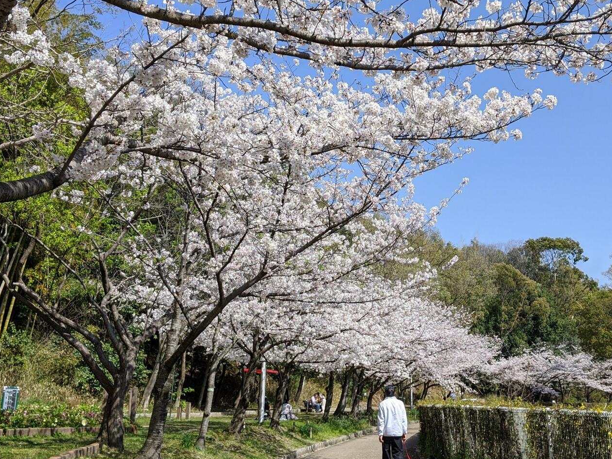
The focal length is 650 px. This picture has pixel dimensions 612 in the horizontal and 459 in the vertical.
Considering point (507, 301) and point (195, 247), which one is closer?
point (195, 247)

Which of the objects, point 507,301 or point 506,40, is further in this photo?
point 507,301

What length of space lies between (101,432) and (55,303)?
7.93m

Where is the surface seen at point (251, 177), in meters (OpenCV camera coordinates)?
(-0.63, -0.62, 7.84)

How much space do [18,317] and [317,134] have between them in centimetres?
2086

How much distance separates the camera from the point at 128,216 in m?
11.3

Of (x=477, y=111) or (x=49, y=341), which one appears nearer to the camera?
(x=477, y=111)

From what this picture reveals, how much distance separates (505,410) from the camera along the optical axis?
9.65 m

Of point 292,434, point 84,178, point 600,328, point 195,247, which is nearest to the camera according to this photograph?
point 84,178

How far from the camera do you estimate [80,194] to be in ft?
32.7

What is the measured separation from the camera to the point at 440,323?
100 feet

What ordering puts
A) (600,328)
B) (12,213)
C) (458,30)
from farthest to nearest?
(600,328)
(12,213)
(458,30)

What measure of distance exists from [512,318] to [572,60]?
48.8m

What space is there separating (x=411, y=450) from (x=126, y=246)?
39.2ft

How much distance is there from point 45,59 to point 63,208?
9942mm

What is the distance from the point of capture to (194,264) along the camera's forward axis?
10.9m

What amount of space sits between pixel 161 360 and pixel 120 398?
82cm

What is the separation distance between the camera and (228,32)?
464 centimetres

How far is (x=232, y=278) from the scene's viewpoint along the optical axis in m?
11.0

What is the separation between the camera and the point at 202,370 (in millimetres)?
35142

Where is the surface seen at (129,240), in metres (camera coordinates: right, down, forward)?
(-3.07, 0.16, 12.03)

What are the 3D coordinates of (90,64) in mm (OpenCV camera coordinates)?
(-1942, -1511, 6086)

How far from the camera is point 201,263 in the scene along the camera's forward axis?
34.3 feet
